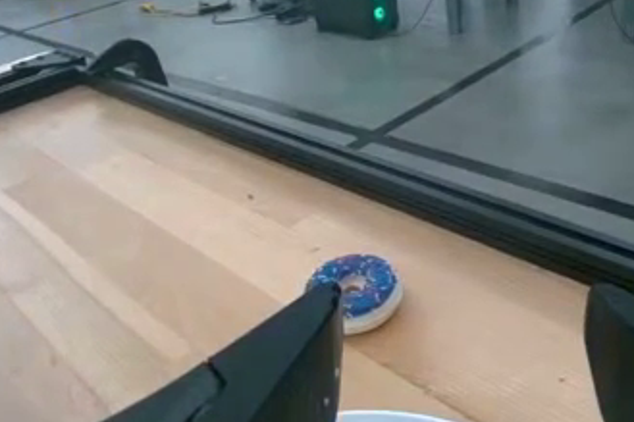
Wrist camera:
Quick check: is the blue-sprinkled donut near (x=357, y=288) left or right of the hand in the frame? left
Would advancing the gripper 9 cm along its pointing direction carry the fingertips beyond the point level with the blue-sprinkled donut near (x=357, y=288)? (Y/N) N
